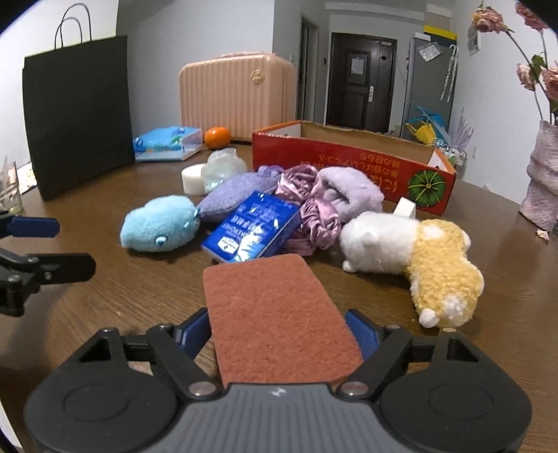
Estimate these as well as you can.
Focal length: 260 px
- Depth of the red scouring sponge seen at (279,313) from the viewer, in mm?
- 125 mm
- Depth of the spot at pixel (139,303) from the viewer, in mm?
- 183 mm
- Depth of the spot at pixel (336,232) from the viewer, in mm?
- 219 mm
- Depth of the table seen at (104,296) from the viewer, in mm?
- 185 mm
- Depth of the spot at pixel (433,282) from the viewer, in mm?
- 157 mm
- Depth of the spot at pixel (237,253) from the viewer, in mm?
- 198 mm
